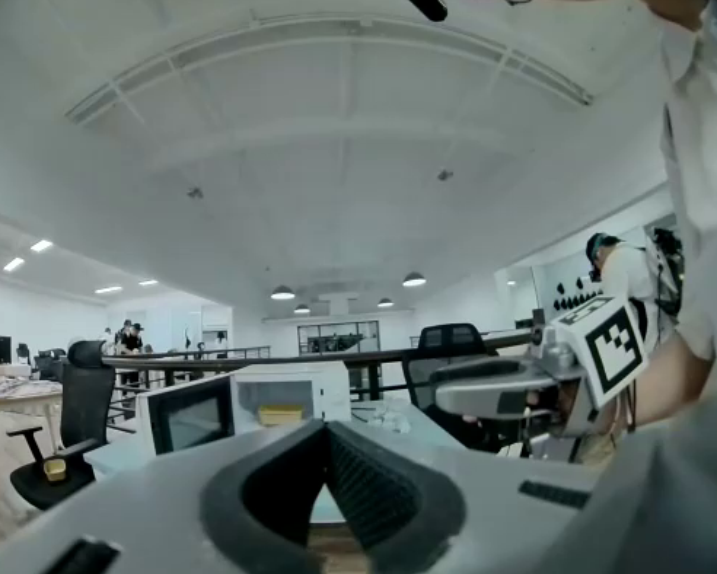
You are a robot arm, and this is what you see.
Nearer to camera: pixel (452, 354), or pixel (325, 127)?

pixel (452, 354)

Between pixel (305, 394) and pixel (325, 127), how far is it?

113.0 inches

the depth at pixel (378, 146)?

107.6 inches

